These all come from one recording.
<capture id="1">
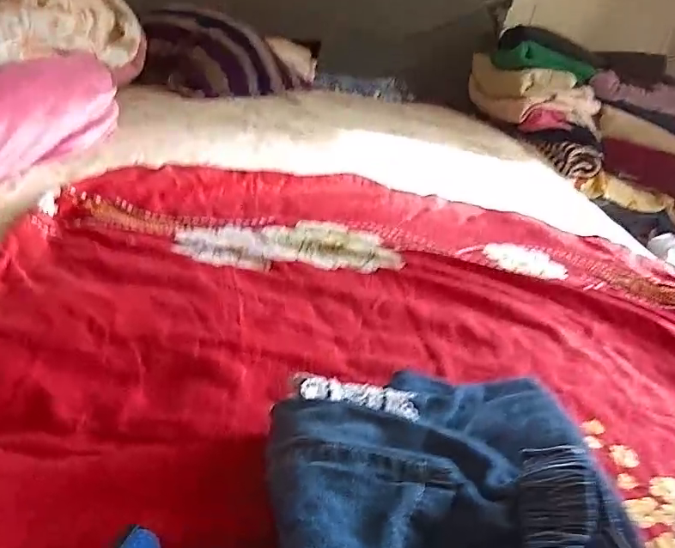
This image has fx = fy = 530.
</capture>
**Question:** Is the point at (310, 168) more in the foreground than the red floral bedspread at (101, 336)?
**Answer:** no

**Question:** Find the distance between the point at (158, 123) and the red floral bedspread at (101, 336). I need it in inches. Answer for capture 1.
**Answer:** 32.1

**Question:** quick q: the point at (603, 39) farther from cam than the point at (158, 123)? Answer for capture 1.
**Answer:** yes

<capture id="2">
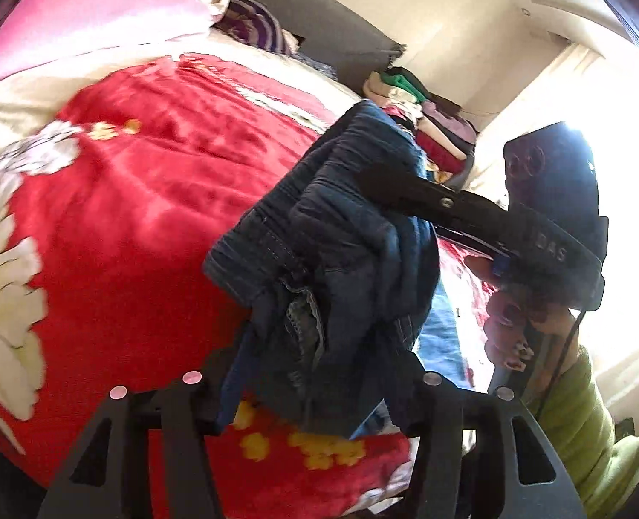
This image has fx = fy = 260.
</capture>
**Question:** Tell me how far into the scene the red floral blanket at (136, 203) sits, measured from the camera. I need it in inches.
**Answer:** 5.6

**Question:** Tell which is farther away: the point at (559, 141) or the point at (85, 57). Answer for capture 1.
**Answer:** point at (559, 141)

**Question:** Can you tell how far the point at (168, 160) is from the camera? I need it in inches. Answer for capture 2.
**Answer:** 7.4

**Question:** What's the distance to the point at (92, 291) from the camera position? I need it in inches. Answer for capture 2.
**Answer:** 3.9

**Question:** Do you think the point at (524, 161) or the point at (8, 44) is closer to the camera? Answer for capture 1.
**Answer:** point at (8, 44)

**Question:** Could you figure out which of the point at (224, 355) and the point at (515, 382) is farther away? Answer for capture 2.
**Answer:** point at (515, 382)

